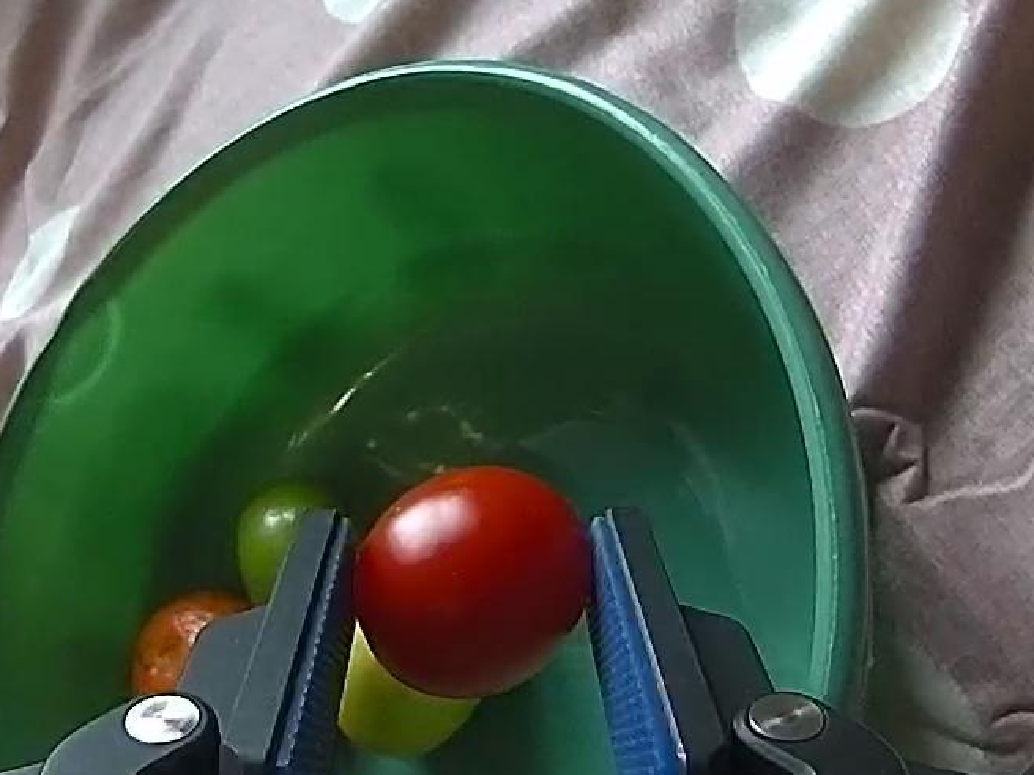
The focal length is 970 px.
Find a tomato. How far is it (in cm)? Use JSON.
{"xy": [473, 569], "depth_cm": 11.2}
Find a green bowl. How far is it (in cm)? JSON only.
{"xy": [456, 263], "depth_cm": 23.6}
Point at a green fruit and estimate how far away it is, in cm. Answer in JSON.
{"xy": [262, 533], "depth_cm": 21.8}
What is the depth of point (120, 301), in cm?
22.9
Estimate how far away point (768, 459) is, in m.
0.17
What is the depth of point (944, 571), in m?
0.16
